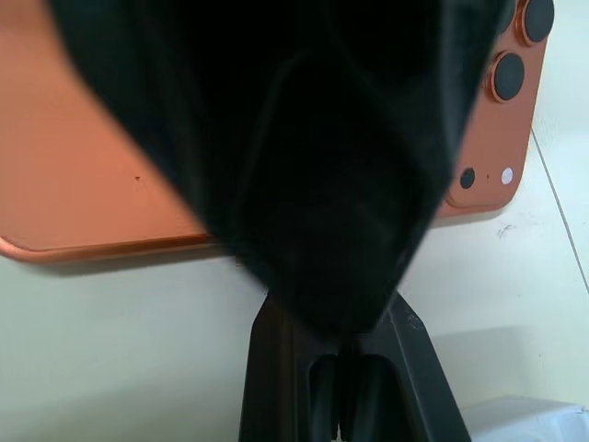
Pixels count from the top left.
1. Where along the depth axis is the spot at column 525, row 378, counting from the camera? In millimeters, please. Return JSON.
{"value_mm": 140}
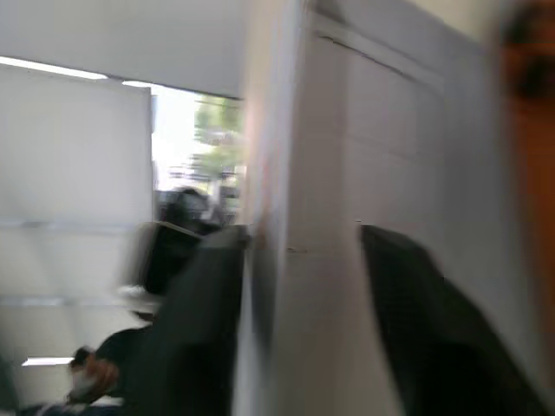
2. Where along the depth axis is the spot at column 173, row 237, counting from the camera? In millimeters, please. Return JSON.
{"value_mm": 191}
